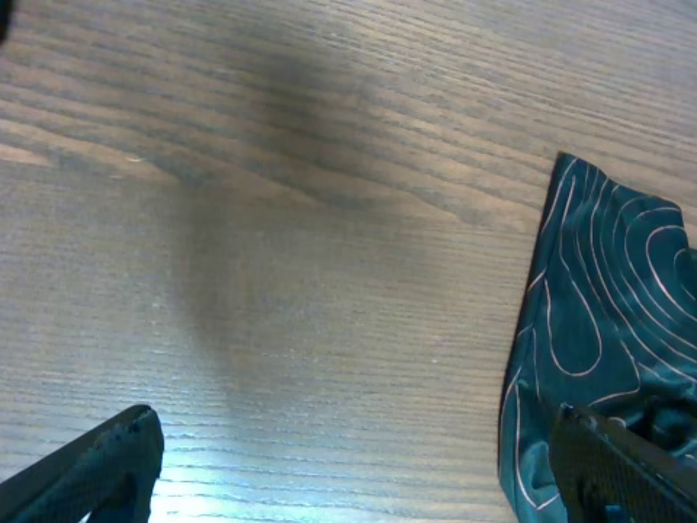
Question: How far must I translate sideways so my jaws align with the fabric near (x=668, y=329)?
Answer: Something like 20.3 centimeters right.

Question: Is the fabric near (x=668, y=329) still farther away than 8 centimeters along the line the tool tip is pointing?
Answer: Yep.

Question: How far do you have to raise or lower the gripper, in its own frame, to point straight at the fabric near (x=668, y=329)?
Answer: Go 10.1 centimeters down.

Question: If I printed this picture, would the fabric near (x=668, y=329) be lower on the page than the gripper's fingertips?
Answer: Nope.

